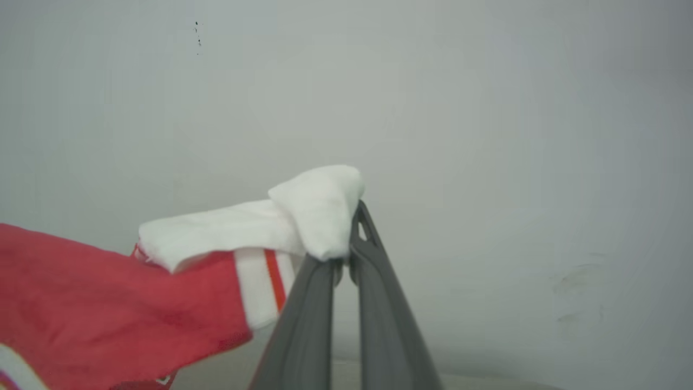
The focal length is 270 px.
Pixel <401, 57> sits 39.3cm from the camera.
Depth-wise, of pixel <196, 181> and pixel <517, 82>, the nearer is pixel <517, 82>.
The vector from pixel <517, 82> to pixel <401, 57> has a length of 17.2cm.
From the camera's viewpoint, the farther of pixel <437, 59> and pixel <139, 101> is pixel <139, 101>.
